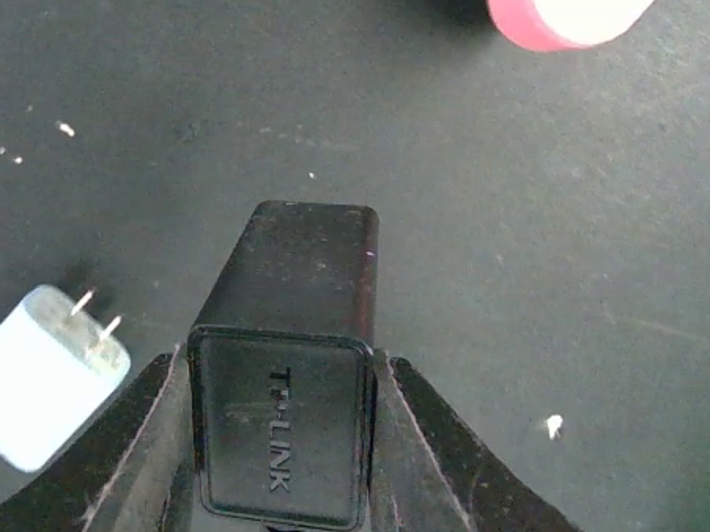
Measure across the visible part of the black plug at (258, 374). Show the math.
Actual span ~ 2.7 cm
Endpoints: (190, 374), (373, 376)
Span in the image = sqrt((373 - 190)**2 + (376 - 374)**2) = 183 px
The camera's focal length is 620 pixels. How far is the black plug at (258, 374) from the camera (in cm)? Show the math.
Depth = focal length * actual span / span in the image = 620 * 2.7 / 183 = 9.1 cm
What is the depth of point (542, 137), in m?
0.205
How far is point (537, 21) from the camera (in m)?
0.151
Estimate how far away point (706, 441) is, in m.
0.219
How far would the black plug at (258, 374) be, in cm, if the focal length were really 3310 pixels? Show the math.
Depth = focal length * actual span / span in the image = 3310 * 2.7 / 183 = 48.8 cm
